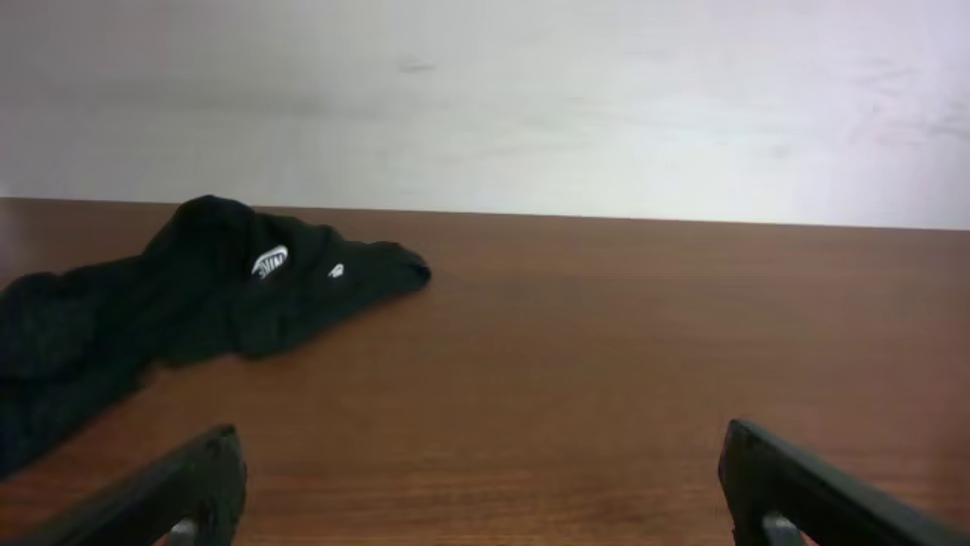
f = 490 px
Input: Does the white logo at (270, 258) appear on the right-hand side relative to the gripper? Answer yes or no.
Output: no
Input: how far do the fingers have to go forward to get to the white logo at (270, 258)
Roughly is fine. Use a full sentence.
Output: The remaining forward travel before the fingers are even with the white logo at (270, 258) is 32 centimeters.
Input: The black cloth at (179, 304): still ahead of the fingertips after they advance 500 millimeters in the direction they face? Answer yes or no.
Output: no
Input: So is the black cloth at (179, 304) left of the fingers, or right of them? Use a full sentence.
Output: In the photo, the black cloth at (179, 304) is found to the left of the gripper.
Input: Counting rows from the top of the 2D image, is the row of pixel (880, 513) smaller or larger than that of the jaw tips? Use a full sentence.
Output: The row number is larger for pixel (880, 513).
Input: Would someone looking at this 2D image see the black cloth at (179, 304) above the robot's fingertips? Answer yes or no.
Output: Yes.
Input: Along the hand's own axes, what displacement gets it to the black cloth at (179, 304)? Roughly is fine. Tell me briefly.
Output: It's 24 centimeters left, 11 centimeters down and 26 centimeters forward.
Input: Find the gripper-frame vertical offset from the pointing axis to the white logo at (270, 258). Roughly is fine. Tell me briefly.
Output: It's 10 centimeters down.
